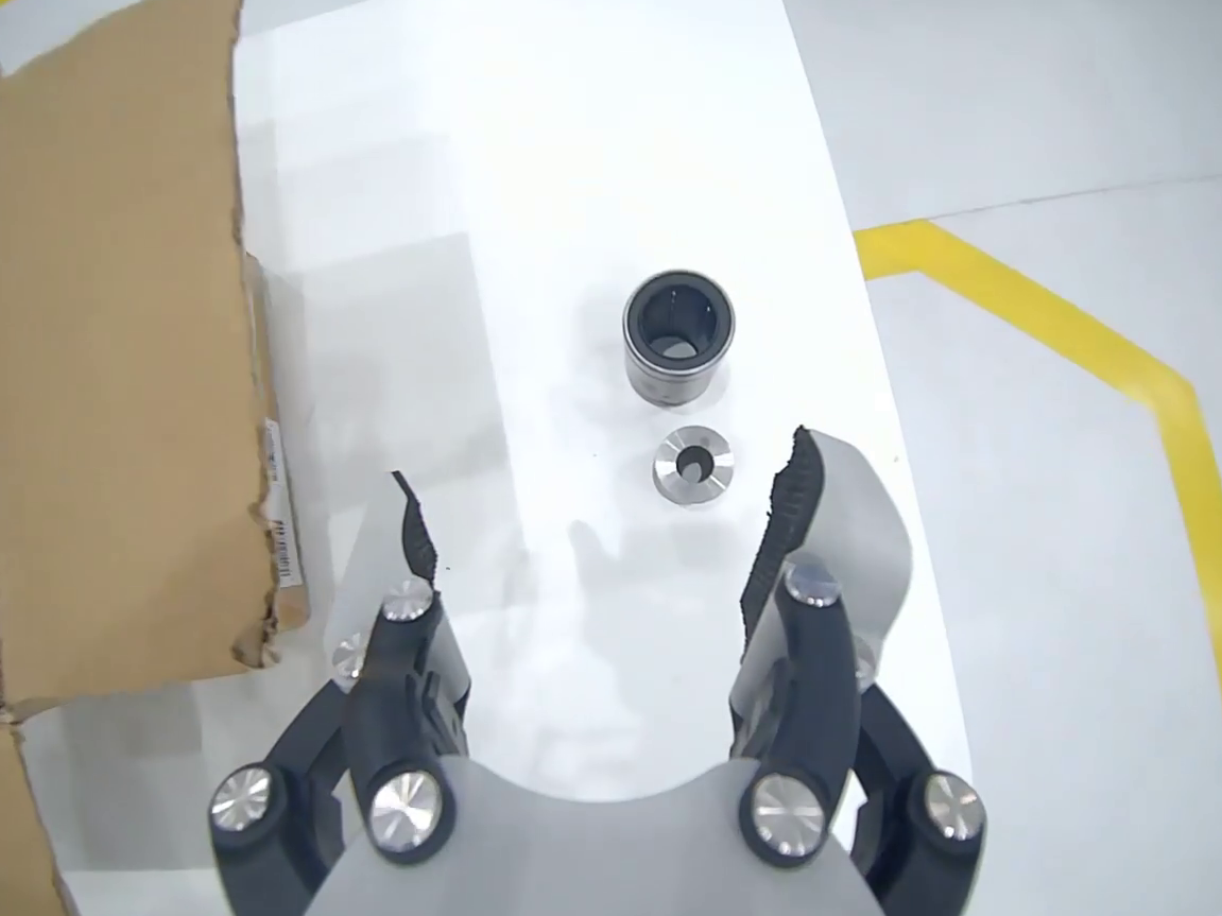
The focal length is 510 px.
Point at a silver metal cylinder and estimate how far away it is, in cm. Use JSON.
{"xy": [676, 320], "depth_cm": 27.8}
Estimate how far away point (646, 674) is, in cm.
28.6
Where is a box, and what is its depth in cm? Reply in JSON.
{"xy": [130, 549], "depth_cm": 13.5}
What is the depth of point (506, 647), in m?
0.29
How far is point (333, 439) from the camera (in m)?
0.31
